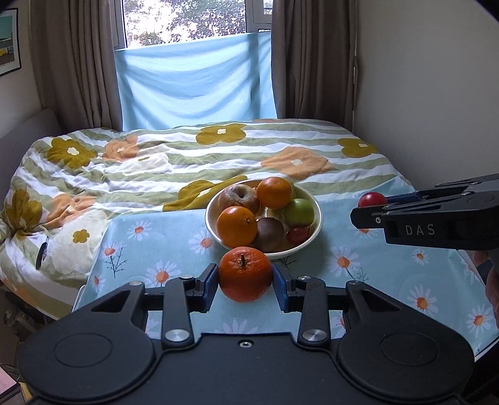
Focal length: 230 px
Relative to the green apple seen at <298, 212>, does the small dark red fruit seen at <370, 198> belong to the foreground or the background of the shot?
The foreground
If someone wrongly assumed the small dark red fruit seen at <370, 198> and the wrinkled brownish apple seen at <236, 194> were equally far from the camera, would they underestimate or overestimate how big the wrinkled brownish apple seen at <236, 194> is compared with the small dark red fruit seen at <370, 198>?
Underestimate
